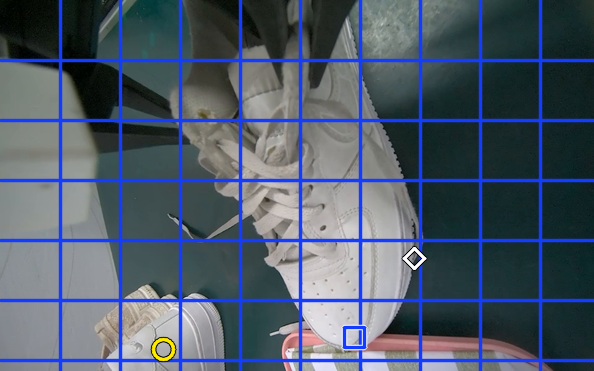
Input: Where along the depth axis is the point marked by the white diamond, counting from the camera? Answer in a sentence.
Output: I'd estimate 15.5cm.
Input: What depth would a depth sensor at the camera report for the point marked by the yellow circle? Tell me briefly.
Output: About 24.3cm.
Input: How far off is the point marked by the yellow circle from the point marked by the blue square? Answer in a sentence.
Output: It comes to 23.5cm.
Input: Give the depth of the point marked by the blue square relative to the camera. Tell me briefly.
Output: Around 14.4cm.
